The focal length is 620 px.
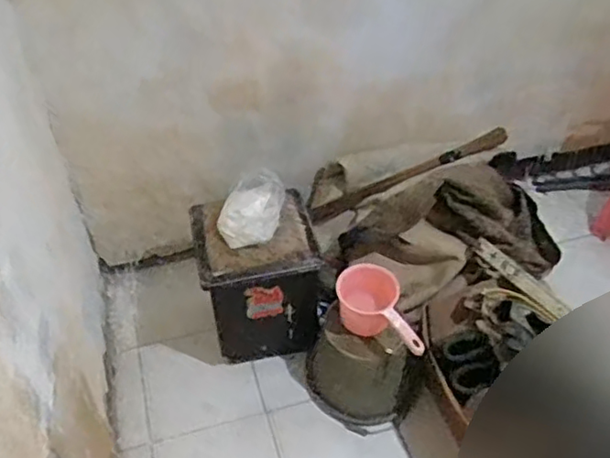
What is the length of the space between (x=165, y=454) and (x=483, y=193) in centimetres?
100.6

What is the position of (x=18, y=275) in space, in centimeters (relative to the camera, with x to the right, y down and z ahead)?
(-45.2, 7.3, 94.1)

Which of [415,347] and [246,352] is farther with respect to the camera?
[246,352]

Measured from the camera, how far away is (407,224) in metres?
1.542

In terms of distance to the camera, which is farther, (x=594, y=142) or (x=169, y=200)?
(x=594, y=142)

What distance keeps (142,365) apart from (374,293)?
2.077 ft

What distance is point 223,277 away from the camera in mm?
1384

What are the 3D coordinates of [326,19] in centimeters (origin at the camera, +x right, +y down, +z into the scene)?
(5.1, -51.1, 149.9)

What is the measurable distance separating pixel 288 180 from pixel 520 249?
0.637 m

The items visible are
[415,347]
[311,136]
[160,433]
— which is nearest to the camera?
[415,347]

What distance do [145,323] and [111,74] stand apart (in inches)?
26.69

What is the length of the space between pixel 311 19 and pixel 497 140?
2.034 feet

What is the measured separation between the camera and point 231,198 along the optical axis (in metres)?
1.414

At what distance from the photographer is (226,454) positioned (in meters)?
1.462

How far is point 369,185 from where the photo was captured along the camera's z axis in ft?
5.605

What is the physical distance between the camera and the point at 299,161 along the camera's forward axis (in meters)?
1.727

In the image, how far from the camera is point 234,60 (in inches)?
58.09

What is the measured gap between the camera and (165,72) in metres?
1.477

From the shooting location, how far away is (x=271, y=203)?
137.5 centimetres

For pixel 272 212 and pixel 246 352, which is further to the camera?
pixel 246 352

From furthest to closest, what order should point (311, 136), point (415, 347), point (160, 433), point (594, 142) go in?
point (594, 142) > point (311, 136) > point (160, 433) > point (415, 347)

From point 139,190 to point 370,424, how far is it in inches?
33.76

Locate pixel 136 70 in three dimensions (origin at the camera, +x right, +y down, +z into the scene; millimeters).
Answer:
(-408, -382, 1448)
